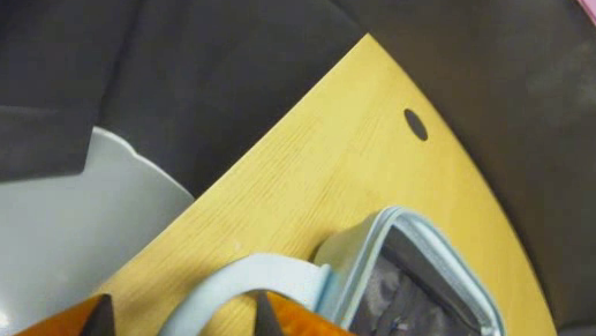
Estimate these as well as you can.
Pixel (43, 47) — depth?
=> ~18.5 in
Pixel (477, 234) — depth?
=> ~20.3 in
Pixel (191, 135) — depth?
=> ~33.5 in
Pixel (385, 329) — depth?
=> ~9.1 in
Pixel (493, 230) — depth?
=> ~22.7 in
